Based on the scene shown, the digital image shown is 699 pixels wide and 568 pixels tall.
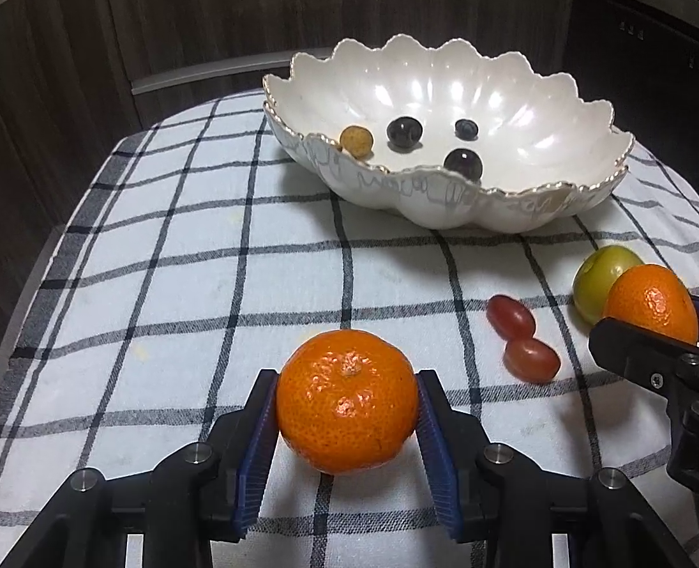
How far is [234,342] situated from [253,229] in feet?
0.28

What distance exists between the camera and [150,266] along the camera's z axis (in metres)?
0.23

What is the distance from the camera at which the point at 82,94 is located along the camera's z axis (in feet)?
2.11

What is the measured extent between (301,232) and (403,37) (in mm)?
257

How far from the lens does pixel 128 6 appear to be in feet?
1.75

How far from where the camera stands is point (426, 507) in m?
0.14

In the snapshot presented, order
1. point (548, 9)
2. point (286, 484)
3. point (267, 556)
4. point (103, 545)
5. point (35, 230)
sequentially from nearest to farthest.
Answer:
1. point (103, 545)
2. point (267, 556)
3. point (286, 484)
4. point (548, 9)
5. point (35, 230)

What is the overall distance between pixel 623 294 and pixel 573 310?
8.7 cm

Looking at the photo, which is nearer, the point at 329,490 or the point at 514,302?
the point at 329,490

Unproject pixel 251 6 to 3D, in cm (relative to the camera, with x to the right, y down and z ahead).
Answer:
(-18.9, -53.5, 60.4)

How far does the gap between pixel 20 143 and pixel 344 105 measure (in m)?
0.90

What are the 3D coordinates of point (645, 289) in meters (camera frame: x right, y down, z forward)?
(0.108, 0.002, 0.114)

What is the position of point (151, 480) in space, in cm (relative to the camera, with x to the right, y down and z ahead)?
(-3.9, 3.9, 6.3)

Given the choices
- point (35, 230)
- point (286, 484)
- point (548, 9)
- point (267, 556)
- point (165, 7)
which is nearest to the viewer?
point (267, 556)

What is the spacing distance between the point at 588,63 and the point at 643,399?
2.601ft

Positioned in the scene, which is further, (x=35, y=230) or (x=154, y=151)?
(x=35, y=230)

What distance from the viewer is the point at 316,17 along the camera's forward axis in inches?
25.34

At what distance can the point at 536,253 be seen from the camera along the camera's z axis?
0.23 m

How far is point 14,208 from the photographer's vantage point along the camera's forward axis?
2.265ft

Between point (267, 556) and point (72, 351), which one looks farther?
point (72, 351)

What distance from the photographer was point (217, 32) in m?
0.63

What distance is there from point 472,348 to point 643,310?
9.1 centimetres

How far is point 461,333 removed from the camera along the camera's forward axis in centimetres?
19.4
